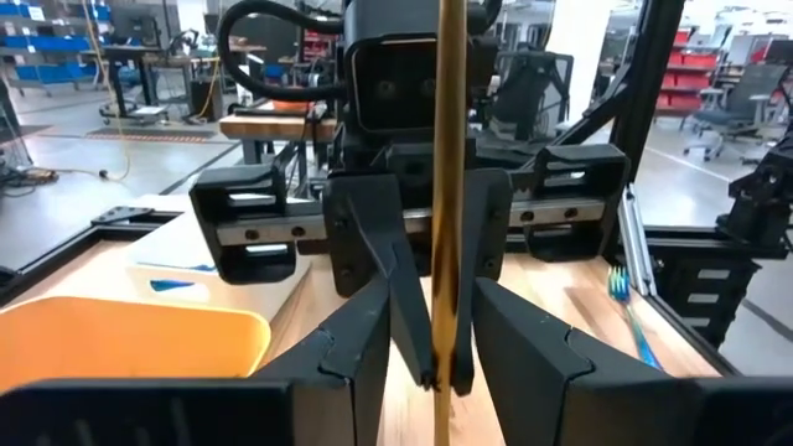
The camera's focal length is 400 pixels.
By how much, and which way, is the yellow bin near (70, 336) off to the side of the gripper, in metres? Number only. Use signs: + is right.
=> -0.274
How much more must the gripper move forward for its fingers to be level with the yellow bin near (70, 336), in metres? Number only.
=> 0.171
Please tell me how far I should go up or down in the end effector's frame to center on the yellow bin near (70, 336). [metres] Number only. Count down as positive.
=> 0.136
